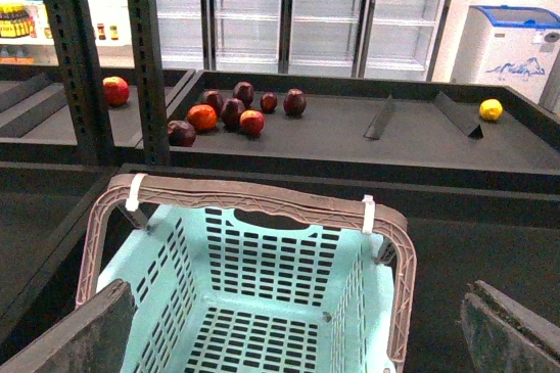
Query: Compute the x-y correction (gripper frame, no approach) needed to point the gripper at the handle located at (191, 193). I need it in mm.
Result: left by 67, then down by 102
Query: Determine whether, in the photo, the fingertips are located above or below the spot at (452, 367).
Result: above
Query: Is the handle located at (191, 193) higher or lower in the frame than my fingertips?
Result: higher
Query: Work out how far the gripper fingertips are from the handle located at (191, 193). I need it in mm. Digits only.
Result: 270
